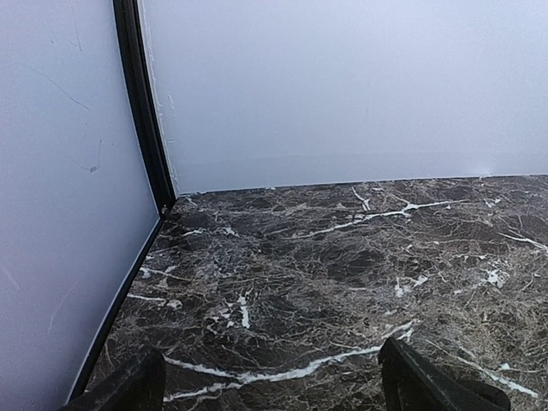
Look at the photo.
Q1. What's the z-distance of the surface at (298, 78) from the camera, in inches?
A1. about 16.4 inches

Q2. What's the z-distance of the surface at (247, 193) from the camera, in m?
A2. about 0.465 metres

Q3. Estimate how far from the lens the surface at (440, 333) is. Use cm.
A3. about 20.5 centimetres

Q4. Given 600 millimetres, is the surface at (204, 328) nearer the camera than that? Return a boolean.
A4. true

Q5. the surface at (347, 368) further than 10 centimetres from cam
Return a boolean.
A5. true

